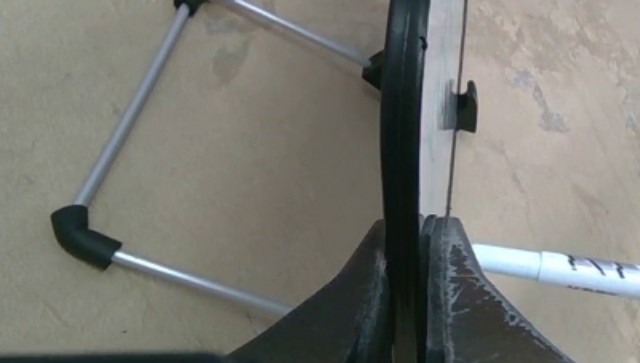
Input: Work out how far the surface at (620, 31) is from the camera's viewpoint. [centimeters] Format: JSON
Output: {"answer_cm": 62.0}
Input: Quick one: depth of the surface at (72, 226) in centimeters? Format: JSON
Output: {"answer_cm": 26.0}
Input: Tell me whether the surface at (586, 226) is closer to the camera than the surface at (47, 285). Format: JSON
Output: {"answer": false}
Input: Work out how far the surface at (260, 55) is from the camera's viewpoint. [centimeters] Format: JSON
Output: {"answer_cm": 35.3}
